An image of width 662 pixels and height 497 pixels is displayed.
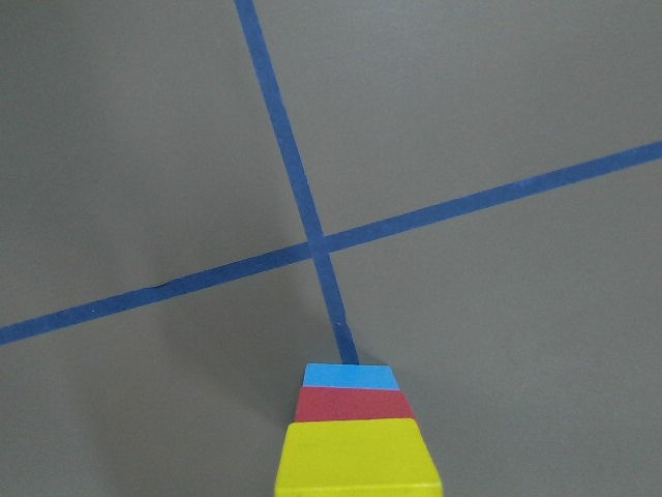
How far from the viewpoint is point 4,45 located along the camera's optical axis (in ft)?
0.89

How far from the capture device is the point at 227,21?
271 mm

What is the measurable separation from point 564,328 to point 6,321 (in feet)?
1.08

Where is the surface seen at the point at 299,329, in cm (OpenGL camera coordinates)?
(-1.9, -4.7, -28.3)

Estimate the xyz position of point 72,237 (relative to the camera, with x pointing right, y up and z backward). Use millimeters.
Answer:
(-149, 7, -278)

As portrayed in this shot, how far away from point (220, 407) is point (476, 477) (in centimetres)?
16.0

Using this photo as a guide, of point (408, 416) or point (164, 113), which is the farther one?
point (164, 113)

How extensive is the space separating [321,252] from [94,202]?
0.13 meters

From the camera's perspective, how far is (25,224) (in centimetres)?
27.7

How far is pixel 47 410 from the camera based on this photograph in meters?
0.28

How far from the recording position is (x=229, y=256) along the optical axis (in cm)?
28.0

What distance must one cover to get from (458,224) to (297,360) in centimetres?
12.4

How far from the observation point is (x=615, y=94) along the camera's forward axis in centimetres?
27.8

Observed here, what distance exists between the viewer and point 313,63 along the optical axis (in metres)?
0.27

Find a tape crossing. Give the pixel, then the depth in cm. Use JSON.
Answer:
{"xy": [320, 245], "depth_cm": 28.1}

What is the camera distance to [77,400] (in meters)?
0.28

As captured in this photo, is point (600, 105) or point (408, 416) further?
point (600, 105)
